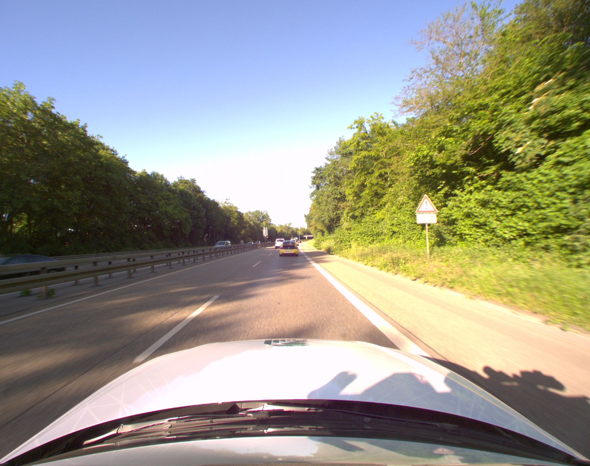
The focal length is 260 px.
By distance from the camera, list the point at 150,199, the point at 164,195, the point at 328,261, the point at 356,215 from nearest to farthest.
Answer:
the point at 328,261 < the point at 356,215 < the point at 150,199 < the point at 164,195

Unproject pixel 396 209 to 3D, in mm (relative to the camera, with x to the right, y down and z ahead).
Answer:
(7354, -1687, 19857)

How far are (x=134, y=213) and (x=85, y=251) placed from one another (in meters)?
10.8

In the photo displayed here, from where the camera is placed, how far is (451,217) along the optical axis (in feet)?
42.3

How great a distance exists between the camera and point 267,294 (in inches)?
287

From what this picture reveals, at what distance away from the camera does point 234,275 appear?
1130cm

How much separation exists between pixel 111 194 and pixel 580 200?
37760mm

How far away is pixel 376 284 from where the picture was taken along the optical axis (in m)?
8.79

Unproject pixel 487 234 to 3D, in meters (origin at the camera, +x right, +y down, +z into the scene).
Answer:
(7.69, 0.08, 11.03)

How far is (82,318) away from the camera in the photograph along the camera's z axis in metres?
5.03

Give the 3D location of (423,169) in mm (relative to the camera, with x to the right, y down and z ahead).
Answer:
(6434, -3164, 13766)

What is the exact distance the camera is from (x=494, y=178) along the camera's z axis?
41.1 feet

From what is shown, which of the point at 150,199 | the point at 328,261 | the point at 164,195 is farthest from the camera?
the point at 164,195

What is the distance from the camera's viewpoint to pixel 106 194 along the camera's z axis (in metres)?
30.6

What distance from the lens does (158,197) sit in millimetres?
42761

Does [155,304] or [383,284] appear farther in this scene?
[383,284]

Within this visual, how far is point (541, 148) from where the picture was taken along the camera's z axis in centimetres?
889

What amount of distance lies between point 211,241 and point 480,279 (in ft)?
232

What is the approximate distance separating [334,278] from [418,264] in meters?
3.22

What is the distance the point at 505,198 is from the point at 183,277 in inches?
487

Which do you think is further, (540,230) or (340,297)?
(540,230)

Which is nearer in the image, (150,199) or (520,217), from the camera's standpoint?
(520,217)

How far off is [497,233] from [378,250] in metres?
5.94
